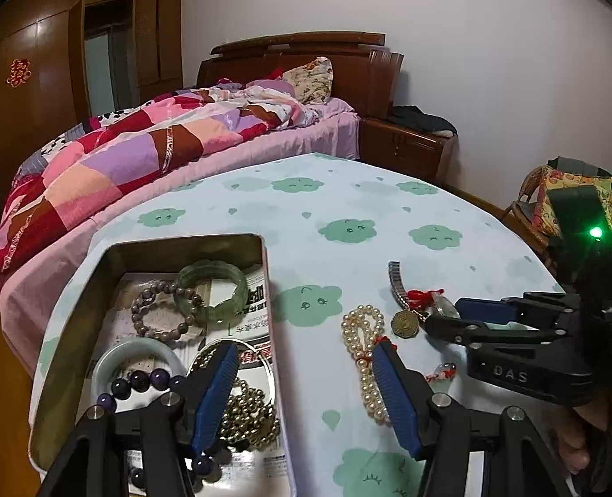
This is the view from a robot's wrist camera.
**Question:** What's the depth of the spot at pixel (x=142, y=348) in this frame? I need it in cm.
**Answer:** 15.6cm

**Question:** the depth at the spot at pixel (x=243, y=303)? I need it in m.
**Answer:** 0.201m

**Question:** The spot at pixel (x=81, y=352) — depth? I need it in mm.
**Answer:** 138mm

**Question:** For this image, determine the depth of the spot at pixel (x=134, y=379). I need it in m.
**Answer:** 0.123m

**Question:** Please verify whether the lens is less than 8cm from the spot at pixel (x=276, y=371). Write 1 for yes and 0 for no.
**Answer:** 0

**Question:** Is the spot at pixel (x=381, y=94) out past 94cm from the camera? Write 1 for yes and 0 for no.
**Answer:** 1

